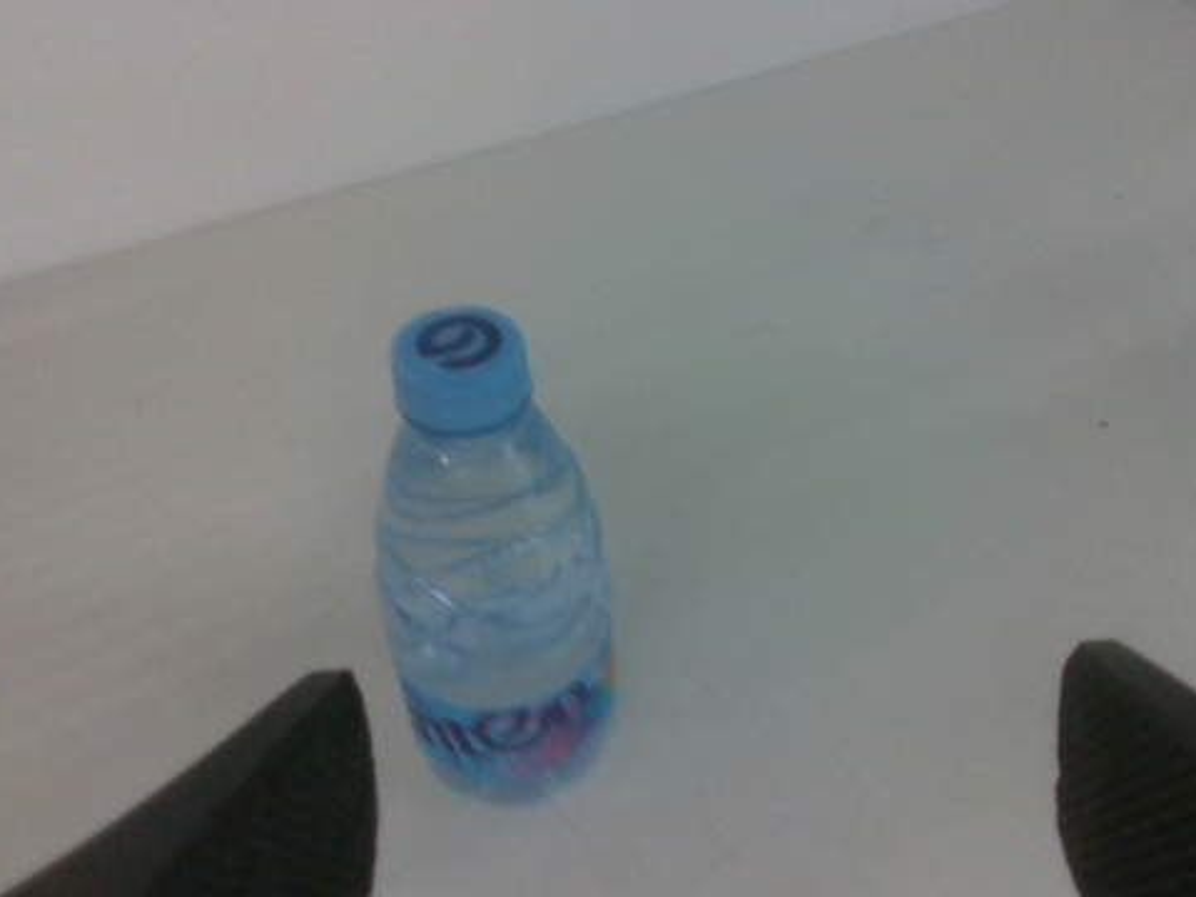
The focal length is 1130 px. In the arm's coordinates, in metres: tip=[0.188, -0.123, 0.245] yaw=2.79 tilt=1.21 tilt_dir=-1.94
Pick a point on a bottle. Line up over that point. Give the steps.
Bottle: at (487, 564)
Where the gripper would land: below the image
Error right in the image: about -0.053 m
Error up in the image: about 0.132 m
Image right, in the arm's axes = (cos(yaw), sin(yaw)) = (cos(2.79), sin(2.79)) = (-0.939, 0.344)
Image up, in the arm's axes = (-sin(yaw), cos(yaw)) = (-0.344, -0.939)
Move = error right * image right + error up * image up = -0.053 * (-0.939, 0.344) + 0.132 * (-0.344, -0.939) = (0.004, -0.142) m
Target = tip + move = (0.188, -0.123) + (0.004, -0.142) = (0.192, -0.265) m
Length of the move = sqrt(0.004^2 + (-0.142)^2) = 0.142 m
Already lined up (within 0.02 m)? 0.142 >= 0.02, so no
